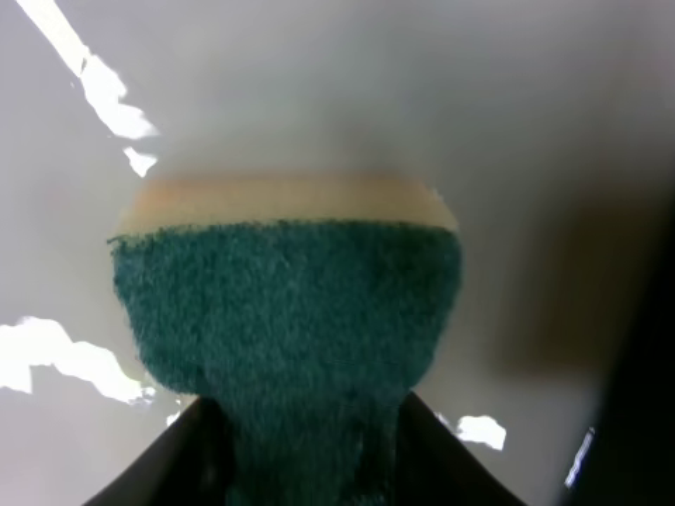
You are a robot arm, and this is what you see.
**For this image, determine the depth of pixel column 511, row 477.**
4.7 in.

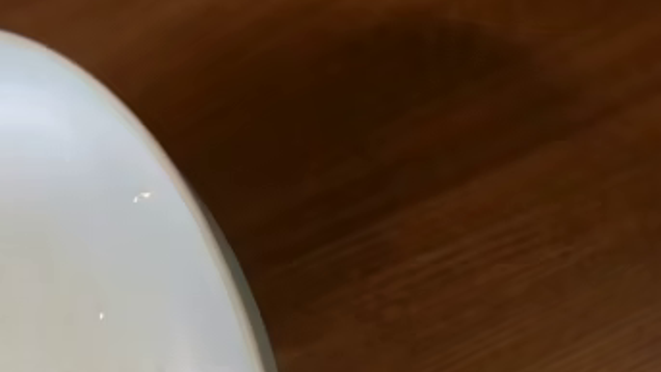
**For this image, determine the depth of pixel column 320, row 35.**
8.3 in.

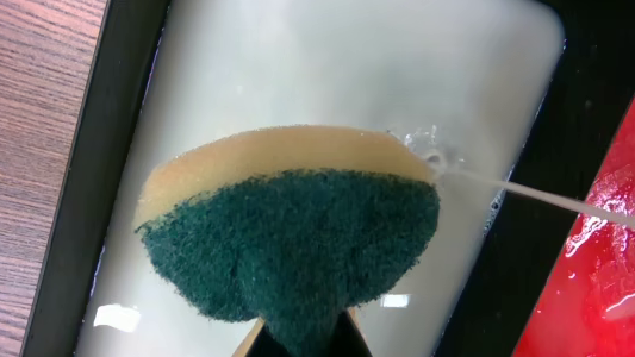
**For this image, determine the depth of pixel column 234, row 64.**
6.4 in.

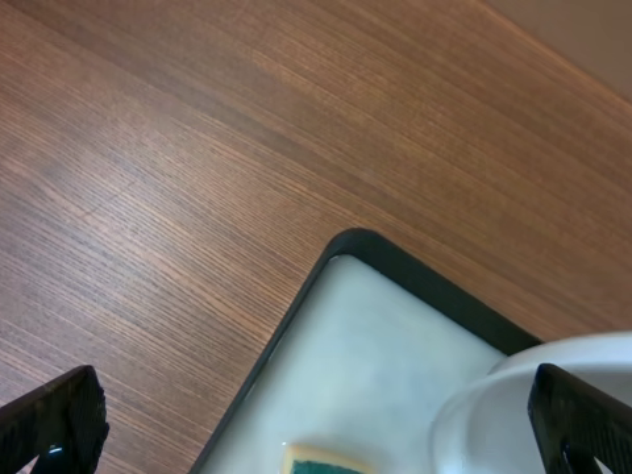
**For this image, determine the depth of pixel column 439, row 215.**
13.2 in.

